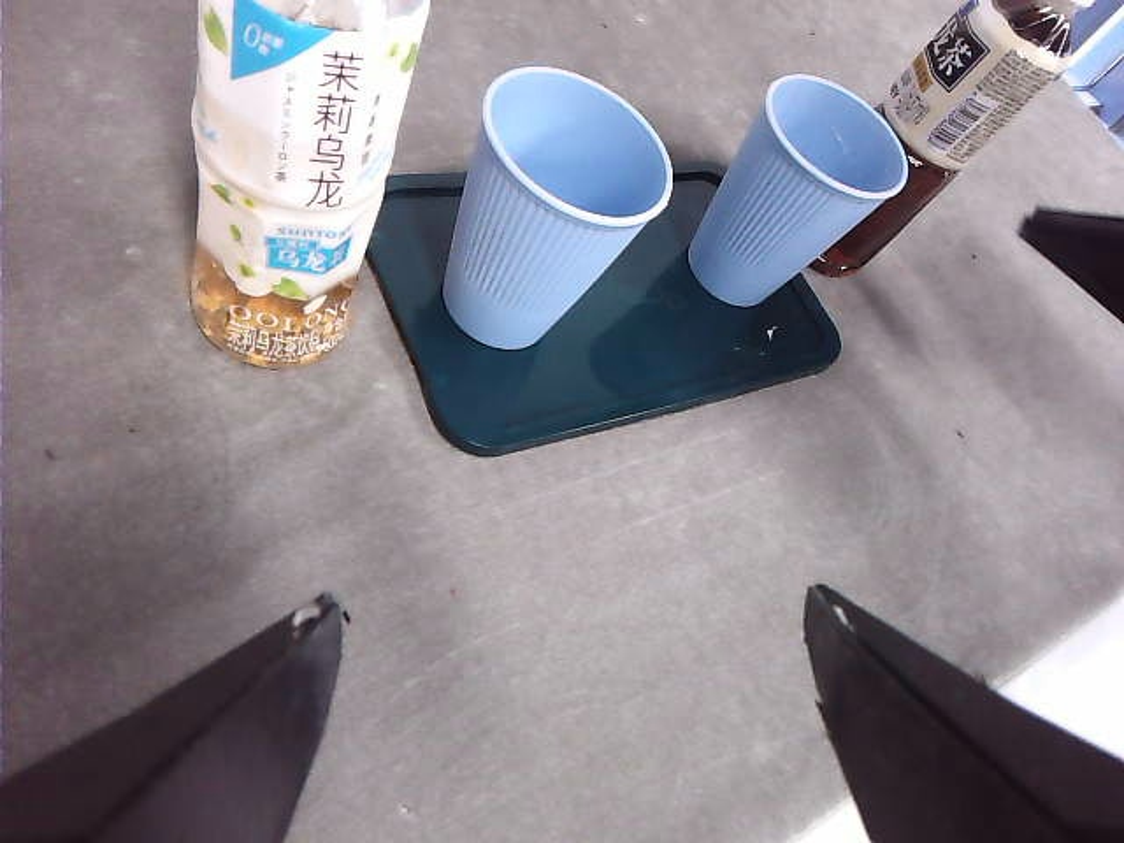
- With left and right reversed by mistake, which of the cup or the bottle at (x=996, y=51) would be picked as 'the one on the right'?
- The cup.
- A tray lid slides in from the camera's right side. Which is hidden first: the bottle at (x=996, y=51) or the cup?
- The bottle.
